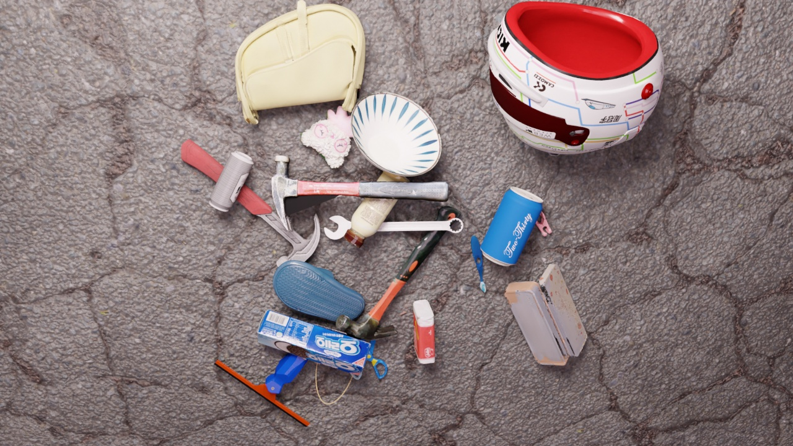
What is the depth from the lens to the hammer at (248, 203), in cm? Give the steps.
Edges: (189, 139), (297, 260)
True size across the view ≈ 31.0 cm
Apparent size = √((297 - 189)² + (260 - 139)²) = 162 px
Focal length ≈ 570 px
Depth = focal length · true size / apparent size = 570 · 31.0 / 162 = 109.1 cm
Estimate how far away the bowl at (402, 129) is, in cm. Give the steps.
Edges: (352, 135), (439, 135)
True size across the view ≈ 15.9 cm
Apparent size = 439 - 352 = 87 px
Depth = focal length · true size / apparent size = 570 · 15.9 / 87 = 104.2 cm
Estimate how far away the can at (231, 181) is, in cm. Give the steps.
Edges: (245, 153), (216, 209)
True size across the view ≈ 11.4 cm
Apparent size = √((245 - 216)² + (209 - 153)²) = 63 px
Depth = focal length · true size / apparent size = 570 · 11.4 / 63 = 103.1 cm
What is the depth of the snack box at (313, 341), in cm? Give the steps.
Edges: (260, 322), (365, 361)
True size across the view ≈ 22.8 cm
Apparent size = √((365 - 260)² + (361 - 322)²) = 112 px
Depth = focal length · true size / apparent size = 570 · 22.8 / 112 = 116.0 cm
